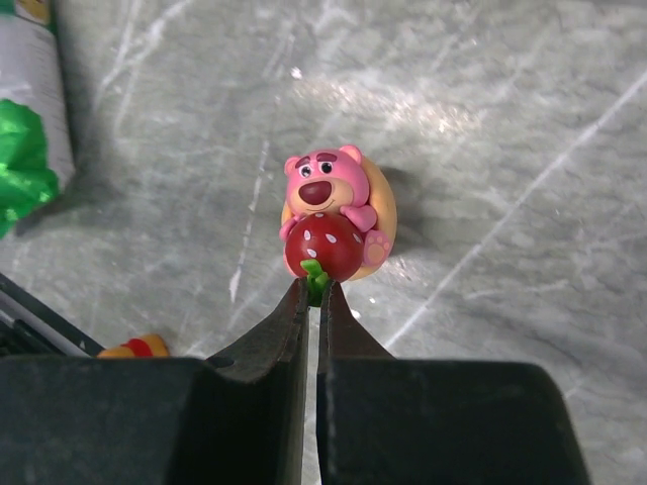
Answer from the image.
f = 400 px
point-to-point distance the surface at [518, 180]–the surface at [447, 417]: 17.6 cm
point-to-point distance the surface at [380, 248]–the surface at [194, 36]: 19.8 cm
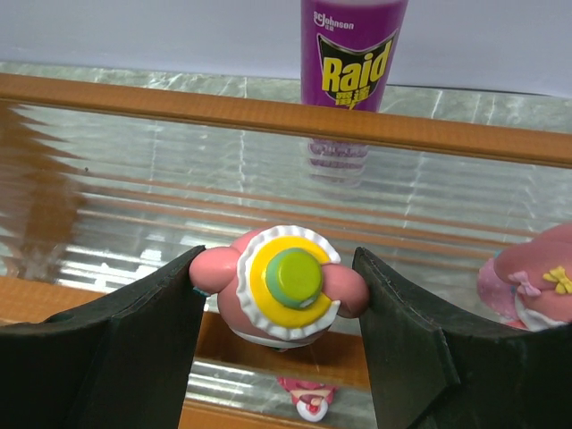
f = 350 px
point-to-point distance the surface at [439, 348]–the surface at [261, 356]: 9.6 cm
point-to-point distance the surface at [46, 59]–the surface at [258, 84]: 29.9 cm
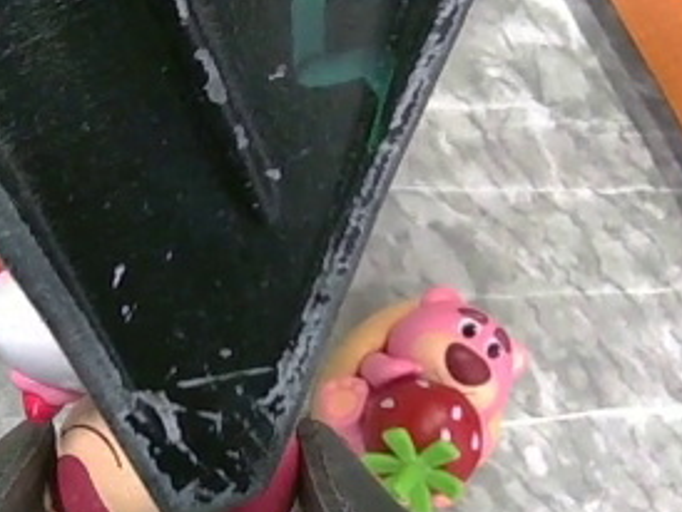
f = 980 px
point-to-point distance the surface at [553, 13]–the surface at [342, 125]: 27.2 cm
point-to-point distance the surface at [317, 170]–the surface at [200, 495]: 3.7 cm
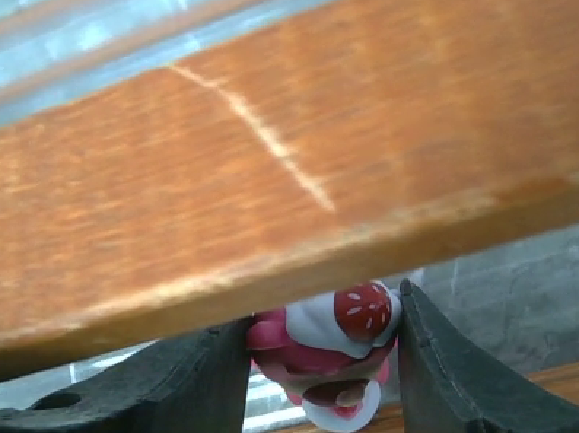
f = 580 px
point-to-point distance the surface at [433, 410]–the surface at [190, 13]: 20.7 cm
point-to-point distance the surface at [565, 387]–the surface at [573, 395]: 0.4 cm
